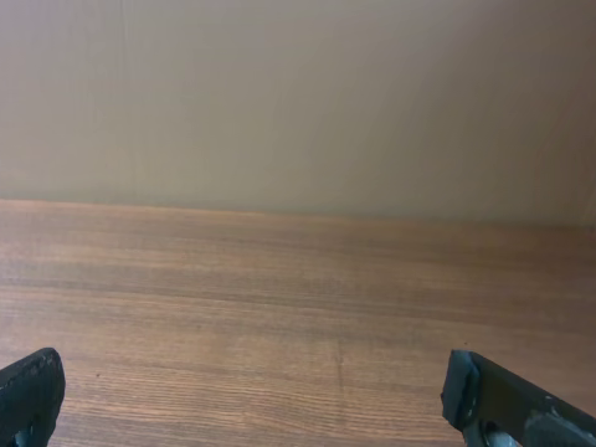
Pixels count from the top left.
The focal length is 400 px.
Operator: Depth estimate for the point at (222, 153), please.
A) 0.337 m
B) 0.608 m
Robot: B
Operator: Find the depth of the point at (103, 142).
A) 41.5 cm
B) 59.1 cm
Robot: B
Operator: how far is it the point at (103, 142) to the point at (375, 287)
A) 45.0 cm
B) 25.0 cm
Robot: A
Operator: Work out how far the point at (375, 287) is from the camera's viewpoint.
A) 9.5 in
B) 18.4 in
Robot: B
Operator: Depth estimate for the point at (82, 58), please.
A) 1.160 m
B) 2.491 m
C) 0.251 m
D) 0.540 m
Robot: D
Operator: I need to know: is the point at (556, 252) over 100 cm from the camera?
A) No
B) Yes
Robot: A
